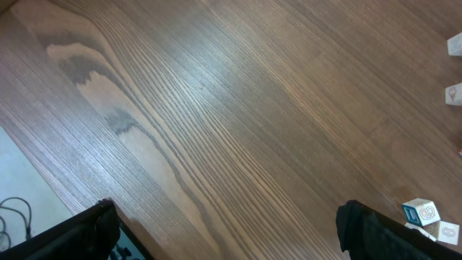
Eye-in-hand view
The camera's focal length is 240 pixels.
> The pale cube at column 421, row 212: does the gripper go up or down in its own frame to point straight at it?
down
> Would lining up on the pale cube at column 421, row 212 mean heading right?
yep
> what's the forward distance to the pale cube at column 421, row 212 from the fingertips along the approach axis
roughly 19.5 cm
